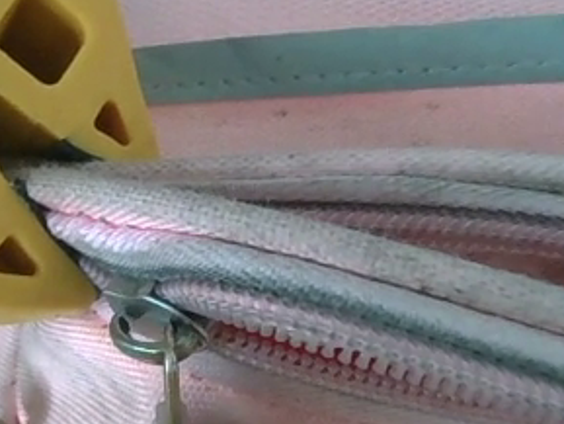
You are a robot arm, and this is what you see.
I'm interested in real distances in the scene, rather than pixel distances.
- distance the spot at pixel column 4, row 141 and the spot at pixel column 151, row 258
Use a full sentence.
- A straight line from the spot at pixel column 4, row 141 to the spot at pixel column 151, row 258 would be 1 inch long.
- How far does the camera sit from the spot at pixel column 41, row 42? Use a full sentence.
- As far as I can tell, the spot at pixel column 41, row 42 is 4 inches from the camera.
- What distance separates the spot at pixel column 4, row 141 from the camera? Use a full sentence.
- The distance between the camera and the spot at pixel column 4, row 141 comes out to 4 inches.
